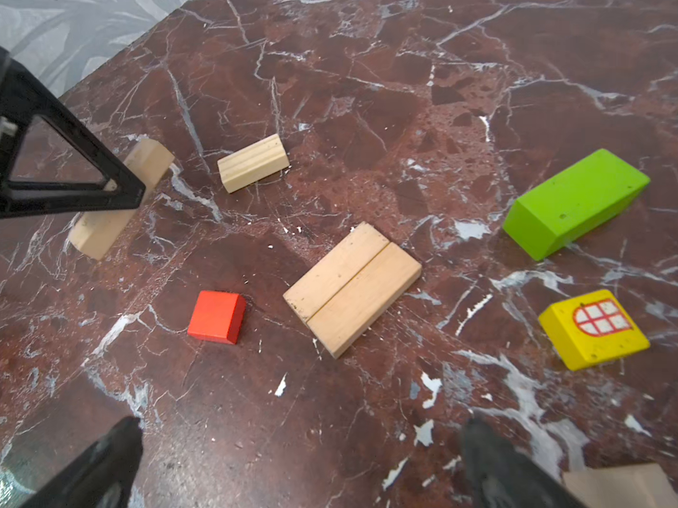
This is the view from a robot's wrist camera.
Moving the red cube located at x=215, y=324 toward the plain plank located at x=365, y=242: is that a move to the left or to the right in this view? right
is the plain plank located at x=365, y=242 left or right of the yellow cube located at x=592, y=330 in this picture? left
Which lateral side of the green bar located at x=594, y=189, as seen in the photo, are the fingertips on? left
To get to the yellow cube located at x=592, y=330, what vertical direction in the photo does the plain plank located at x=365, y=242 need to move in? down
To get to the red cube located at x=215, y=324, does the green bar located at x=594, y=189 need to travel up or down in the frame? down
